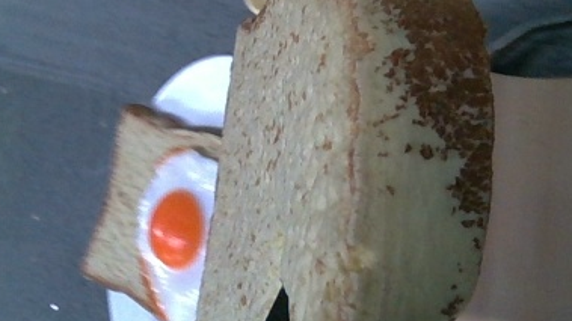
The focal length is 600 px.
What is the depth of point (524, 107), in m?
0.21
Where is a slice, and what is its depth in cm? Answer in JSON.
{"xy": [353, 192], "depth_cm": 6.7}
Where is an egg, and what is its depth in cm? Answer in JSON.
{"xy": [177, 201], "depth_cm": 32.9}
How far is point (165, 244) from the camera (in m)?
0.33
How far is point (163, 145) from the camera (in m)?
0.35
